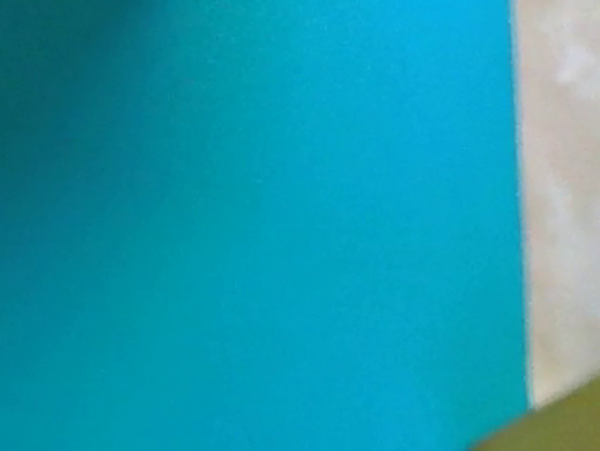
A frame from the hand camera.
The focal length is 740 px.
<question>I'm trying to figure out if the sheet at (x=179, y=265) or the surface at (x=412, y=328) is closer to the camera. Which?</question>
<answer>The sheet at (x=179, y=265)</answer>
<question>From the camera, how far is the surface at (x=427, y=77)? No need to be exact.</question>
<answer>5 inches</answer>
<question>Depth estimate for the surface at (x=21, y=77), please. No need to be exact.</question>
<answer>3 inches</answer>
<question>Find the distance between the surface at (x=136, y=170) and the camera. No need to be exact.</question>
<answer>3 inches</answer>
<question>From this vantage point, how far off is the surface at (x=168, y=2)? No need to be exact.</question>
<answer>4 inches</answer>
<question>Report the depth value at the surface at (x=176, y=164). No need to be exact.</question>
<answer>4 inches</answer>
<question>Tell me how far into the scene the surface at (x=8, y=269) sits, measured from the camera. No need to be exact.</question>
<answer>3 inches</answer>
